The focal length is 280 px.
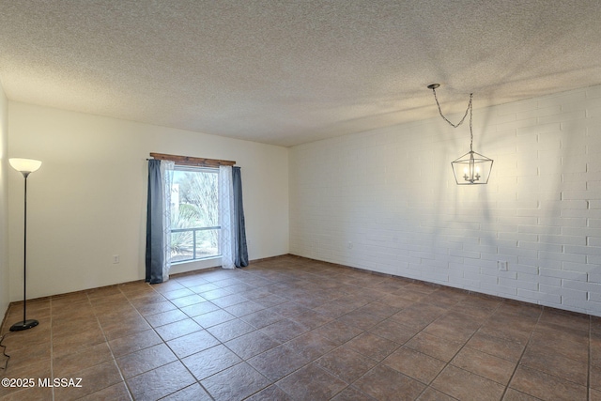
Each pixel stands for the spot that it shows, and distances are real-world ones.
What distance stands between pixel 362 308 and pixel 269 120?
118 inches

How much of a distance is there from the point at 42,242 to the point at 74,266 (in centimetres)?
49

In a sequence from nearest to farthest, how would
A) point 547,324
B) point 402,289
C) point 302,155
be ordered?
1. point 547,324
2. point 402,289
3. point 302,155

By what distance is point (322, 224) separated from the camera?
5863 millimetres

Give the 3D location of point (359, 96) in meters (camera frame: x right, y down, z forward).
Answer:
(0.71, -1.25, 3.39)

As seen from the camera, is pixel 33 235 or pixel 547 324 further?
pixel 33 235

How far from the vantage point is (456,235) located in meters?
4.01

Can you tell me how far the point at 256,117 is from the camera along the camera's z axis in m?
4.25

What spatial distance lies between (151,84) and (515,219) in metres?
4.57

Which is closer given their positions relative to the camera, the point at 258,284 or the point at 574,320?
the point at 574,320

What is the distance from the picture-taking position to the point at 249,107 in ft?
12.4

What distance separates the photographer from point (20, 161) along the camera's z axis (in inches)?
110

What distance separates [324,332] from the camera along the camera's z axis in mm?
2768

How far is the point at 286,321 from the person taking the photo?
3.03 meters

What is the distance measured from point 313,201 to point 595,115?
14.1 ft

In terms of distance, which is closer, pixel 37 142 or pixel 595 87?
pixel 595 87

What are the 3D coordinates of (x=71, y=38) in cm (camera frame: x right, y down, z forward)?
(-174, -124, 215)

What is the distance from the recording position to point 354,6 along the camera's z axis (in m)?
1.81

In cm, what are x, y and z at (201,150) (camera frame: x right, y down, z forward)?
(-181, -91, 514)

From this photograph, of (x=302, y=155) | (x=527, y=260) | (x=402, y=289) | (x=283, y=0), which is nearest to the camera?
(x=283, y=0)

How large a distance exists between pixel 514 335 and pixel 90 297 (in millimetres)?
4998

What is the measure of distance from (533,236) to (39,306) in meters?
6.08

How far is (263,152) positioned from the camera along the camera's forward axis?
20.1ft
